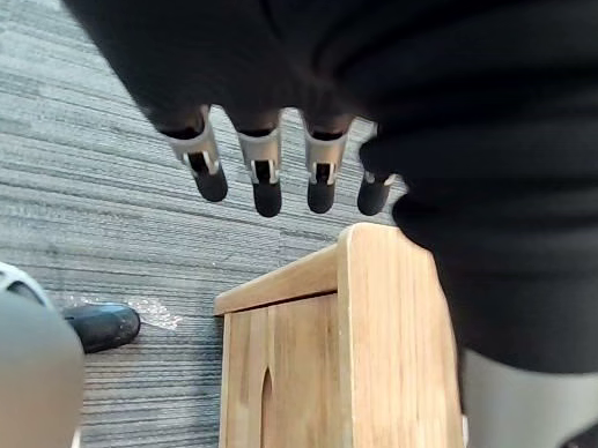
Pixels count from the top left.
Depth to the spot at pixel (487,351), please. Measure in mm. Digits only.
=> 67
Depth to the spot at pixel (356,60), please. Measure in mm. Digits only.
=> 56
Depth to the spot at pixel (89,183), please. Measure in mm. Digits only.
=> 569
Depth to the spot at pixel (148,283), please. Measure in mm. Digits only.
=> 564
Depth to the spot at pixel (69,262), please. Measure in mm. Digits only.
=> 529
